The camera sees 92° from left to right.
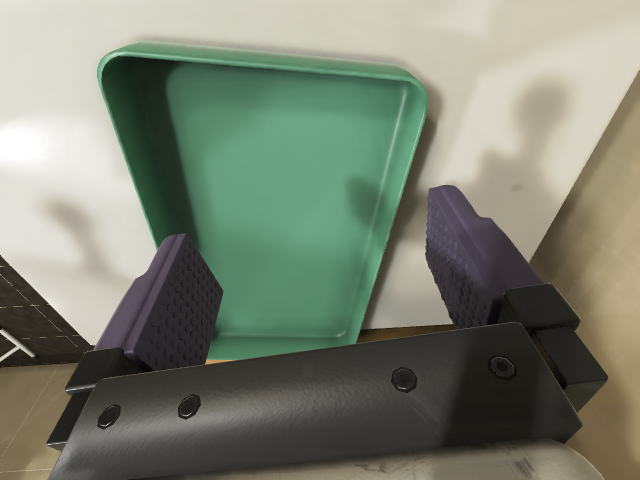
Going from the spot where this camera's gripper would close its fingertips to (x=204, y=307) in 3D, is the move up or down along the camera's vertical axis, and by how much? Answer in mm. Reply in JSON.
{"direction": "down", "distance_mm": 25}

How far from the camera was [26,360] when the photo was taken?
203.1 centimetres

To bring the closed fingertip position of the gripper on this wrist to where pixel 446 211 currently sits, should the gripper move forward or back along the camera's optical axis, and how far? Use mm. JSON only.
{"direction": "back", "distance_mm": 29}

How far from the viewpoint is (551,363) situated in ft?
0.21

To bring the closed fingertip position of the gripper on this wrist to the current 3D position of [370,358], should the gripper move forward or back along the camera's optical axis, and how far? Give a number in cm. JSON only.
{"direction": "back", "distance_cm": 6.9}

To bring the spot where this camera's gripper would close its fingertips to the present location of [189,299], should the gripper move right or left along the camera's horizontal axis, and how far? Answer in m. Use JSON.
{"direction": "left", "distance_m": 0.046}

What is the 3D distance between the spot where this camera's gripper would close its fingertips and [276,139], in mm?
142

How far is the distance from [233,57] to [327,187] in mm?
126

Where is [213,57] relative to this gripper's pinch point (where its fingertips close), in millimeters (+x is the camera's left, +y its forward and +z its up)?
(58, 44, 106)

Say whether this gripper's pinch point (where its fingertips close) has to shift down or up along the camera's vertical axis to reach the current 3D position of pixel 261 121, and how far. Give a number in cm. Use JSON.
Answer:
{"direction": "up", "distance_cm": 9.2}

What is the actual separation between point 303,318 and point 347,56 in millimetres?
301

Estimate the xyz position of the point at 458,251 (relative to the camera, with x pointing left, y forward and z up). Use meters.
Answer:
(-0.042, 0.094, -0.004)

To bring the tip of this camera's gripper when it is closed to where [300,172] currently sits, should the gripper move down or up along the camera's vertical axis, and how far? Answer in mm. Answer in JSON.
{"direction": "up", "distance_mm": 60}

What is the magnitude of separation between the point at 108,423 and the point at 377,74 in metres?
0.20

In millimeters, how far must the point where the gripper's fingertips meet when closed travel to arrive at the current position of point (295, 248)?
191

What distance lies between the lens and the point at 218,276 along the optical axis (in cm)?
34.4

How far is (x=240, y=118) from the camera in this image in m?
0.23

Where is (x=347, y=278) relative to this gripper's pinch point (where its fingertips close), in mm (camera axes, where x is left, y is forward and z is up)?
(-35, 223, -42)

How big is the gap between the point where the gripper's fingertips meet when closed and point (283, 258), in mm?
202

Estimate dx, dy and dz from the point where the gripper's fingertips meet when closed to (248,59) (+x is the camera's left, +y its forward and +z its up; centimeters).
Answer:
(3.9, 4.8, 10.7)
